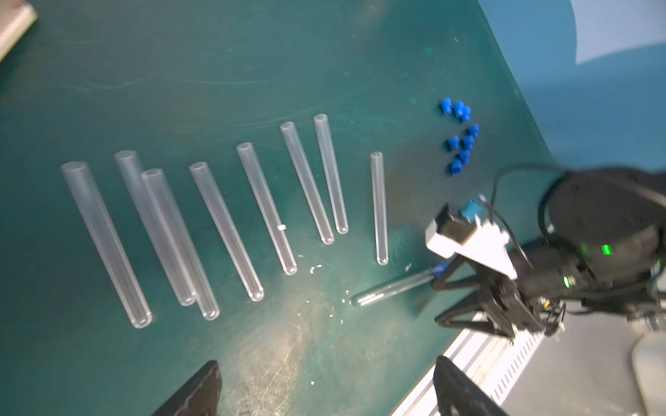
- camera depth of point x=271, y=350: 9.7 in
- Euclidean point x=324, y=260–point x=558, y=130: 23.7 in
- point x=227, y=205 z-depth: 10.0 in
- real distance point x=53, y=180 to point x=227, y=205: 5.5 in
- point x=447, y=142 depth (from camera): 16.4 in
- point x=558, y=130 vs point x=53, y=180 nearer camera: point x=53, y=180
